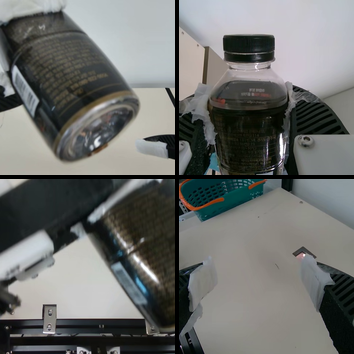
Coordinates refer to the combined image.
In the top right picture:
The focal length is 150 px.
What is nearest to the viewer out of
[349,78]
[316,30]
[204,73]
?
[316,30]

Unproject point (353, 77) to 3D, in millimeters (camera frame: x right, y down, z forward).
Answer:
(838, -95, 1412)

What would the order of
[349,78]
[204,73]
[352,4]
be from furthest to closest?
1. [349,78]
2. [204,73]
3. [352,4]

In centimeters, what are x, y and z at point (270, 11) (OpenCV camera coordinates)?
(1.9, -34.3, 65.4)

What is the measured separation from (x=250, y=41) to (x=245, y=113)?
45mm

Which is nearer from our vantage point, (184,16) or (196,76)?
(184,16)

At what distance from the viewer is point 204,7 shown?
0.622 m

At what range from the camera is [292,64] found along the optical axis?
3.798ft

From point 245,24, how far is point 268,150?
731mm

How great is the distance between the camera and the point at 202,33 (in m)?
0.792

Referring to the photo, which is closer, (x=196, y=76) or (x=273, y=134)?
(x=273, y=134)

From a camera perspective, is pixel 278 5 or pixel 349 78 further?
pixel 349 78

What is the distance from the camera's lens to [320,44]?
0.891 meters

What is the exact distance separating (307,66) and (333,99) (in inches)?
49.55

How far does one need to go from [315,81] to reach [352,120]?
2.701 feet

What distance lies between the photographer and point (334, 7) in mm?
614

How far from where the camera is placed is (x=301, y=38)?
0.828m

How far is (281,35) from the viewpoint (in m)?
0.803

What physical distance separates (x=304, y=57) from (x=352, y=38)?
30.7 centimetres

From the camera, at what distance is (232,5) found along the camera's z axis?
2.006 ft

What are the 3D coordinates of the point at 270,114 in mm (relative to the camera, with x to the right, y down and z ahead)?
(2, 16, 89)

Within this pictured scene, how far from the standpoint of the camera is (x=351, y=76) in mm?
1379
